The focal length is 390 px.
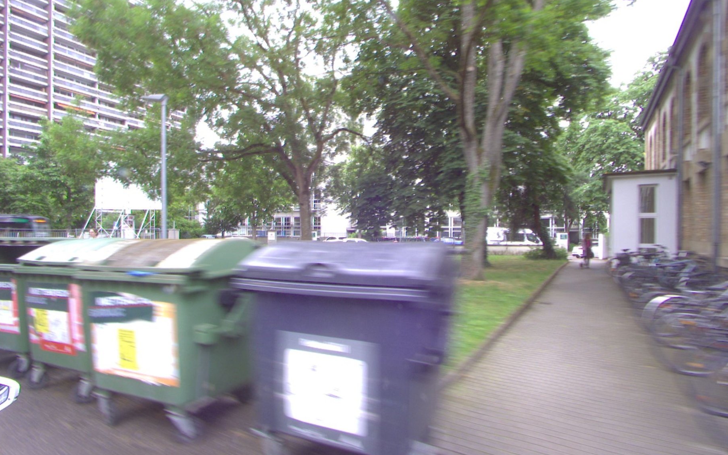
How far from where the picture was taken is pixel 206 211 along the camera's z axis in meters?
66.0

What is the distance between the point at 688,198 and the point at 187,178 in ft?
60.3

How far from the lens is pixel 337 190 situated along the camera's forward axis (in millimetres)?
22715

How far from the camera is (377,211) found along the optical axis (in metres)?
19.2

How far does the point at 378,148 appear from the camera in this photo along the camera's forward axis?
73.9 feet

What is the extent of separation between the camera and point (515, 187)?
2148 centimetres

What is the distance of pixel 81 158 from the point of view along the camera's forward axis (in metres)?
11.7

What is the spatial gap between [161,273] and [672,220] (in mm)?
16799

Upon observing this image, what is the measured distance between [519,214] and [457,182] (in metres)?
10.6

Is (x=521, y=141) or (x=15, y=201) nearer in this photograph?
(x=521, y=141)

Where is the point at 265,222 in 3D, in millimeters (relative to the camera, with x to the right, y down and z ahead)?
(-13602, -703, 54614)

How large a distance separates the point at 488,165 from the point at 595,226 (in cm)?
5077

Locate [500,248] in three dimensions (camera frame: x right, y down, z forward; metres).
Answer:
(9.99, 1.47, 28.62)

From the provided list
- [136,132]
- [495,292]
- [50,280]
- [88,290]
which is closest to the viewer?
[88,290]

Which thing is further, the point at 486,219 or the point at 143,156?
the point at 143,156

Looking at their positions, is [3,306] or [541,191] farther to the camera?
[541,191]

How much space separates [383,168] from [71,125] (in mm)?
15165

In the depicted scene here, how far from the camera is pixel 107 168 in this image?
474 inches

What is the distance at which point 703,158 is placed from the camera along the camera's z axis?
1095 cm

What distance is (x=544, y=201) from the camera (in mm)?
24168

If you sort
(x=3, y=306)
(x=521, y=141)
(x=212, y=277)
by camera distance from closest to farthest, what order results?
(x=212, y=277) < (x=3, y=306) < (x=521, y=141)

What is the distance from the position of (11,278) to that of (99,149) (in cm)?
868

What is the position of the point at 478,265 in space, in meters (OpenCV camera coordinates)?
(3.10, 0.99, 10.61)
